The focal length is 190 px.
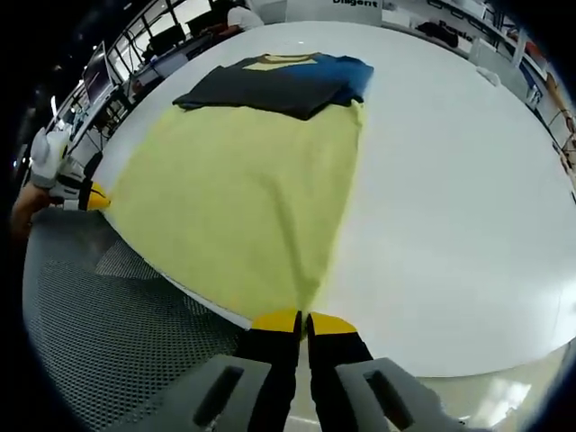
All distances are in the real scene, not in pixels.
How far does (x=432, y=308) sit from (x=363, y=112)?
203 millimetres

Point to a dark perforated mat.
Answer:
(99, 324)

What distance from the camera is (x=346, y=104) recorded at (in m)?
0.187

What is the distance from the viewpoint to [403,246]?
122 millimetres

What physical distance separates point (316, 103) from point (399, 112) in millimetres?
102

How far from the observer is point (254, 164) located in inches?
6.59

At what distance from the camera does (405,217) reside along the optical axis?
0.130 metres

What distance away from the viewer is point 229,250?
0.141 meters

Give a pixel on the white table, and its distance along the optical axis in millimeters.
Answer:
(450,180), 136 millimeters

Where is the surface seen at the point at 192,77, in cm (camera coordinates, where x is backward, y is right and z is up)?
(-32.9, -27.6, 38.5)

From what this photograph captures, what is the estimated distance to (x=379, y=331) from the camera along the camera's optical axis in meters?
0.104

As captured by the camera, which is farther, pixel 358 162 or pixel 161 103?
pixel 161 103

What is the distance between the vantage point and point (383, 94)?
0.634 feet

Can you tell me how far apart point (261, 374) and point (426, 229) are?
0.471 ft

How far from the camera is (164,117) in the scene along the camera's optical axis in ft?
0.836

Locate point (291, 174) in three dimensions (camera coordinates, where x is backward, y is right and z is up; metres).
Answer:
(-0.157, -0.005, 0.042)

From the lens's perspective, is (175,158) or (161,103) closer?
(175,158)

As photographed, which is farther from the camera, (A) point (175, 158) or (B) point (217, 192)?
(A) point (175, 158)

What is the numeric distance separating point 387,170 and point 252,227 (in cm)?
12.4
